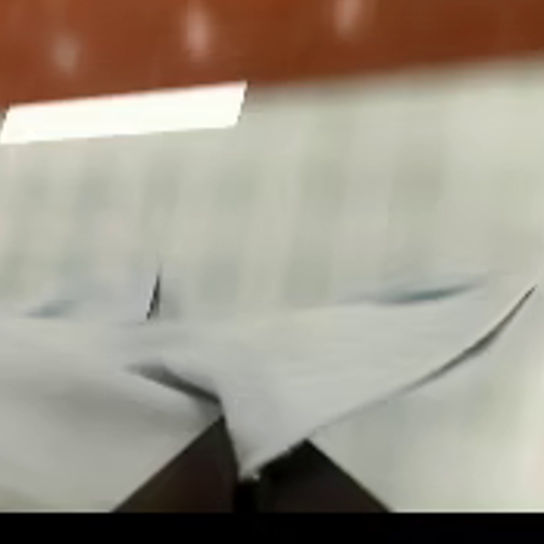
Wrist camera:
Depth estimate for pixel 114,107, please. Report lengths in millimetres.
About 734 millimetres.
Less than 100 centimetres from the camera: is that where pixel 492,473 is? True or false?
True
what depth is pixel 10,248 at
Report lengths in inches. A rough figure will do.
29 inches, roughly.
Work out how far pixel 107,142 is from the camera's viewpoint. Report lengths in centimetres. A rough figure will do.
72 centimetres from the camera.
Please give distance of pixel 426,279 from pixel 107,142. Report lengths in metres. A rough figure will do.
My estimate is 0.36 metres.
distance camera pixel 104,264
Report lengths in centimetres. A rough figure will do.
68 centimetres.
